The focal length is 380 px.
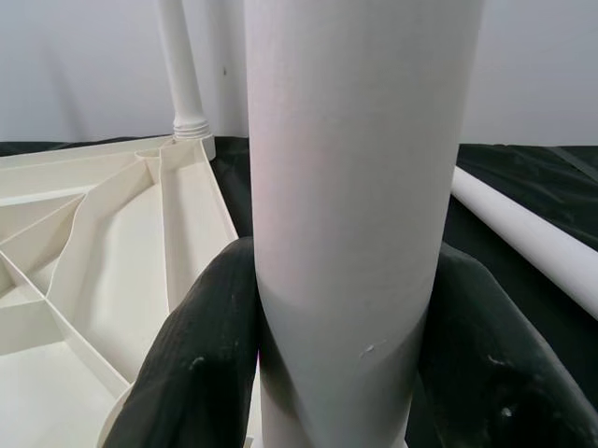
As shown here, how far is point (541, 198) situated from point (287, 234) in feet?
1.59

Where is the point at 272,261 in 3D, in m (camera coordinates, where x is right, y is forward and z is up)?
(-0.004, 0.064, -0.007)

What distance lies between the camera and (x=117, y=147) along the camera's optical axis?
503 mm

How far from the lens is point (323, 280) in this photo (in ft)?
0.20

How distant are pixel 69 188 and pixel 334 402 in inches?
18.23

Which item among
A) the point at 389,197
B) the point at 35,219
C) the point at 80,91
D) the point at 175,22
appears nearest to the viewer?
the point at 389,197

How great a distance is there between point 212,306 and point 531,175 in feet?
1.82

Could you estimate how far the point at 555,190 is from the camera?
1.515 ft

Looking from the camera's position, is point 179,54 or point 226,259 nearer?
point 226,259

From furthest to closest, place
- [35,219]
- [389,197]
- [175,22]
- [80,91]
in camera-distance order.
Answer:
[80,91]
[175,22]
[35,219]
[389,197]

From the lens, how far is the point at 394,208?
0.187 ft

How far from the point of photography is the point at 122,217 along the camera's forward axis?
383 mm

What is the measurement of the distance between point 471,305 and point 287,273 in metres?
0.03

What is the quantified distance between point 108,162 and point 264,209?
1.566ft

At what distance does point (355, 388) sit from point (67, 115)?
726 millimetres

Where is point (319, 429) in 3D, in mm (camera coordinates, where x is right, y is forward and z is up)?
(4, 73, -41)

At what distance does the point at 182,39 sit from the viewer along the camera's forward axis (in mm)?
478

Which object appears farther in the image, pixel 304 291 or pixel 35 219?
pixel 35 219

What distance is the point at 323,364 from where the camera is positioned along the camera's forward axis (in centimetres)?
6.6

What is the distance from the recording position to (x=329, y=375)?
6.7 cm

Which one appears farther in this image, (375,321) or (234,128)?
(234,128)

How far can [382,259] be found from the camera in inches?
2.31

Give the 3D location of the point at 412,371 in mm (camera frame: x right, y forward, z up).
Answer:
(22, 74, -30)
